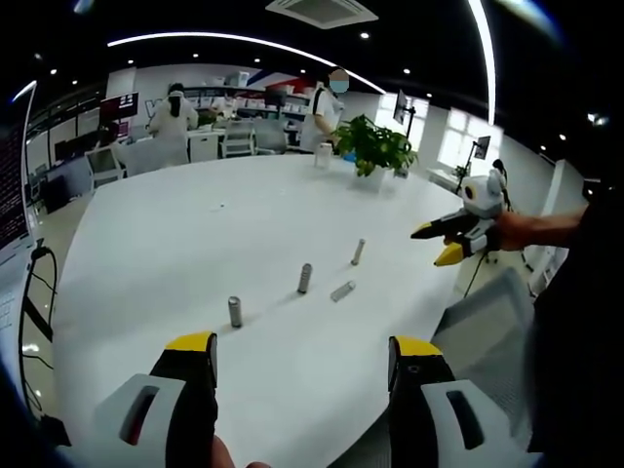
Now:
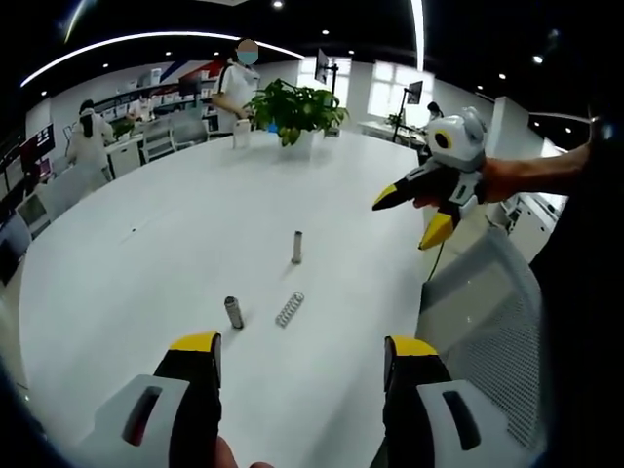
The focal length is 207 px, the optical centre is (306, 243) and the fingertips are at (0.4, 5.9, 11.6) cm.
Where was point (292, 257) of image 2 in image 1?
[352, 259]
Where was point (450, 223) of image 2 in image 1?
[460, 251]
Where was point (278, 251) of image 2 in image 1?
[339, 252]
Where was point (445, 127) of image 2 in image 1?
[471, 182]
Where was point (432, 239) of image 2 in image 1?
[444, 259]
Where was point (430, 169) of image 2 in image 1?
[460, 214]
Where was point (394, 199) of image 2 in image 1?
[428, 233]
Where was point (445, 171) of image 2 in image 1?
[470, 217]
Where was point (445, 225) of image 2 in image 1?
[455, 251]
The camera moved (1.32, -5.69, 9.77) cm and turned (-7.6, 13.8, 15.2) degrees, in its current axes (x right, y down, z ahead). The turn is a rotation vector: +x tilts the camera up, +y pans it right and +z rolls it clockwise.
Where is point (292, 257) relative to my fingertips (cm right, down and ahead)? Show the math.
In image 1: (352, 259)
Lens distortion: small
Corrected for the turn = (352, 259) rotated by (7.6, -13.8, -15.2) degrees = (301, 226)
Disparity in y = 226 - 257 = -31 px
Pixels from centre = 226 - 243 = -17 px
Depth = (focal length * move down - pixels from centre * move ahead) / disparity = (207 * (-5.69) - (-17) * 9.77) / (-31) = (-1177.83 - (-166.09)) / (-31) = -1011.74 / (-31) = 32.6 cm
Right of the camera = (x - centre x) * depth / focal length = (292 - 306) * 32.6 / 207 = -2.2 cm
Down from the camera = (y - centre y) * depth / focal length = (257 - 243) * 32.6 / 207 = 2.2 cm
Offset = (right, down, depth) - fingertips = (-2.2, 2.2, 32.6) - (0.4, 5.9, 11.6) = (-2.6, -3.7, 21.0) cm
Is that point where the fingertips would close? no
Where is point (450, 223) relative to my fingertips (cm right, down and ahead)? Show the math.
In image 1: (460, 251)
Lens distortion: too large to triangulate
Estimated depth: about 17.8 cm
Right of the camera: about 15.1 cm
Down from the camera: about -2.0 cm
Offset = (right, down, depth) - fingertips = (15.1, -2.0, 17.8) - (0.4, 5.9, 11.6) = (14.7, -7.9, 6.2) cm
Is that point where the fingertips would close? no
